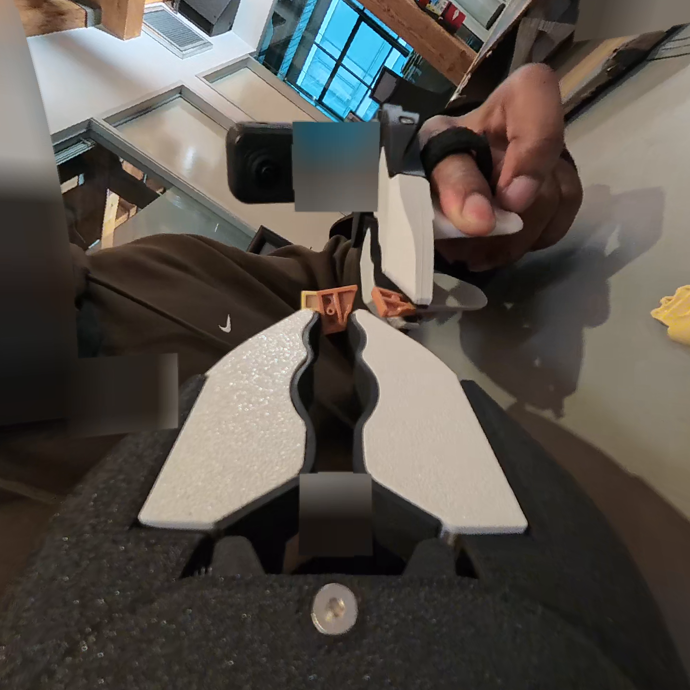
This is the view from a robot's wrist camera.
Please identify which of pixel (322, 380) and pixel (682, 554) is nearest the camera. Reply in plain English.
It's pixel (682, 554).

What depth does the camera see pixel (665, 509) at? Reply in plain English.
The camera is 4.8 inches from pixel (665, 509).

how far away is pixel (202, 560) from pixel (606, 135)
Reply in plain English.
I get 13.4 inches.

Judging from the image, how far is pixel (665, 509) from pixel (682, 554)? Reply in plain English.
~0.5 inches

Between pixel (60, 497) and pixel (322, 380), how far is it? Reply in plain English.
7.9 inches

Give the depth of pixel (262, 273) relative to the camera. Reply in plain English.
Maybe 16.6 inches.

